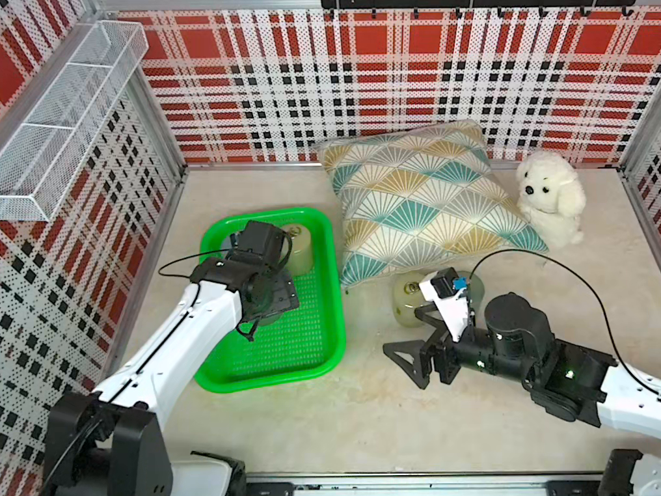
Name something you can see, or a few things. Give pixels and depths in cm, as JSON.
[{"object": "white plush dog", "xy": [551, 192], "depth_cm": 93.7}]
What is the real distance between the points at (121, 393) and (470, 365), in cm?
41.2
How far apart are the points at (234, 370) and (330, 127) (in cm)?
62.1
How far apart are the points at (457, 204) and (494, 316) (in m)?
0.407
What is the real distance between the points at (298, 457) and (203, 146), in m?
0.800
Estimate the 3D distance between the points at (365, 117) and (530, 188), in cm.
45.3
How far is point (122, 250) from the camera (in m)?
1.038
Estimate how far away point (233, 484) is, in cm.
66.3
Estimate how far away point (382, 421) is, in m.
0.847
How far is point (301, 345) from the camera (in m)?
0.926
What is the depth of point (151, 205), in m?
1.172
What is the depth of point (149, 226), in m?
1.166
